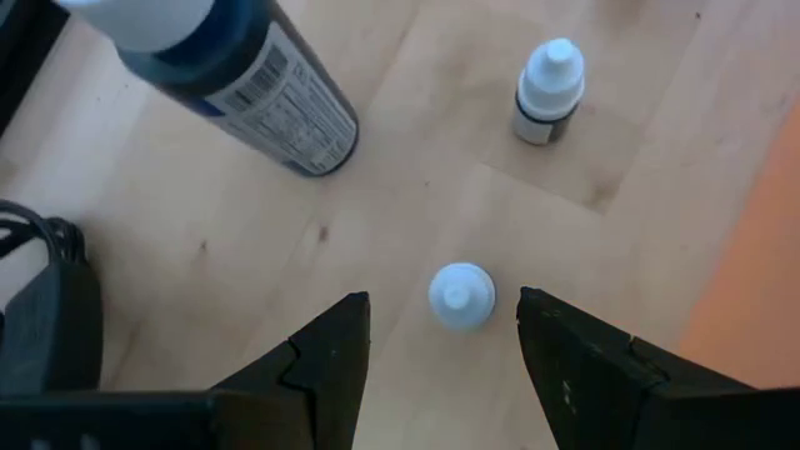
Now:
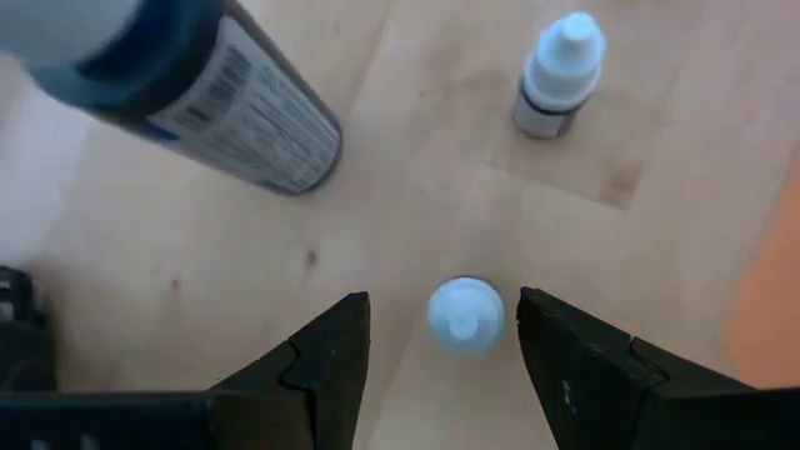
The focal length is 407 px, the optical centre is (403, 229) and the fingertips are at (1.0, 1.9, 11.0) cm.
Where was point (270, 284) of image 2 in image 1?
[285, 255]
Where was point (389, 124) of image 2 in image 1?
[401, 120]
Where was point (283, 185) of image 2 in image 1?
[304, 167]
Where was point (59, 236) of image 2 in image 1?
[108, 195]
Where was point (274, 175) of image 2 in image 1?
[297, 157]
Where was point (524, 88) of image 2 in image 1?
[518, 98]
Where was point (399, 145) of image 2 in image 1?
[408, 140]
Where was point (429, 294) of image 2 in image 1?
[427, 277]
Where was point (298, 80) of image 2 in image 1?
[324, 76]
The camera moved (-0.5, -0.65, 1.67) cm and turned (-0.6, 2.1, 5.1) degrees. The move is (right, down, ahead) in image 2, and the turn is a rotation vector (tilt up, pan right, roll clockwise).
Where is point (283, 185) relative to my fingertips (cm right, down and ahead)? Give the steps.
Match in image 1: (304, 167)
Lens distortion: small
With the camera's turn undone = (304, 167) rotated by (0.6, -2.1, -5.1) degrees = (283, 172)
Parallax in y = 172 − 185 = -13 px
Pixels from centre = 172 − 229 = -57 px
Depth = (focal length × move down − pixels from centre × move ahead) / parallax = (407 × (-0.65) − (-57) × 1.67) / (-13) = (-264.55 − (-95.19)) / (-13) = -169.36 / (-13) = 13.0 cm
Right of the camera = (x − centre x) × depth / focal length = (283 − 403) × 13.0 / 407 = -3.8 cm
Down from the camera = (y − centre y) × depth / focal length = (185 − 229) × 13.0 / 407 = -1.4 cm
Offset = (right, down, depth) − fingertips = (-3.8, -1.4, 13.0) − (1.0, 1.9, 11.0) = (-4.8, -3.3, 2.0) cm
Between the fingers? no
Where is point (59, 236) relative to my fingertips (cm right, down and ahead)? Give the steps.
Match in image 1: (108, 195)
Lens distortion: small
With the camera's turn undone = (108, 195) rotated by (0.6, -2.1, -5.1) degrees = (82, 217)
Parallax in x = 82 − 59 = 23 px
Pixels from centre = 82 − 403 = -321 px
Depth = (focal length × move right − pixels from centre × move ahead) / parallax = (407 × (-0.5) − (-321) × 1.67) / 23 = (-203.5 − (-536.07)) / 23 = 332.57 / 23 = 14.5 cm
Right of the camera ≈ -12.5 cm
Down from the camera ≈ 0.3 cm
Offset = (right, down, depth) − fingertips = (-12.5, 0.3, 14.5) − (1.0, 1.9, 11.0) = (-13.5, -1.6, 3.5) cm
Between the fingers? no
